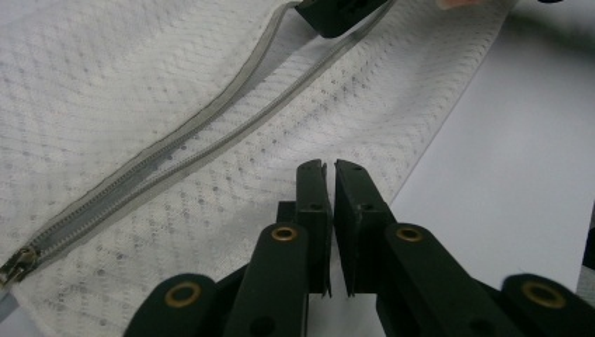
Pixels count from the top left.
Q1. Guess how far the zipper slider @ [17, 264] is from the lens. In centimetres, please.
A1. 8.1 cm.

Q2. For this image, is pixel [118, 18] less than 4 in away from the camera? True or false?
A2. False.

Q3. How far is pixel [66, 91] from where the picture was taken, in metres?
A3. 0.140 m.

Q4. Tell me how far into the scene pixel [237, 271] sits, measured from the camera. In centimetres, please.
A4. 6.6 cm.

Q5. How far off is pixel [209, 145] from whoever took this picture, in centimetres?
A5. 12.2 cm.

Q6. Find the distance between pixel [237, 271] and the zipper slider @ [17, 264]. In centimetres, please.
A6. 6.3 cm.

